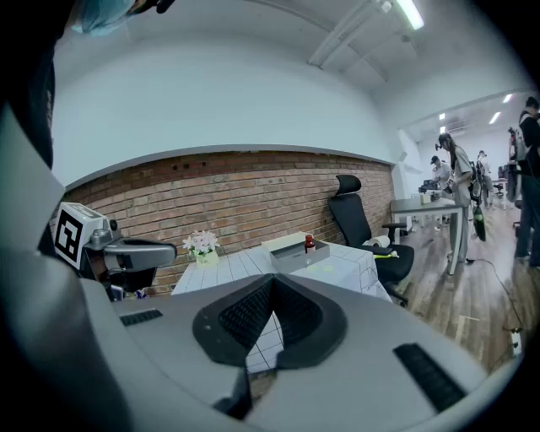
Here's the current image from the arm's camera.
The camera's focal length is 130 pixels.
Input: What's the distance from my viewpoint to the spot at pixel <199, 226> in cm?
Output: 76.3 cm.
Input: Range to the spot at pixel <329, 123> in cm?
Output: 104.8 cm.
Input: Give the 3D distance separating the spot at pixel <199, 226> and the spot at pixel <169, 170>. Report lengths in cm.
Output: 43.1 cm.
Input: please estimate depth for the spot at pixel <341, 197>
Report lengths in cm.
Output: 112.3 cm.
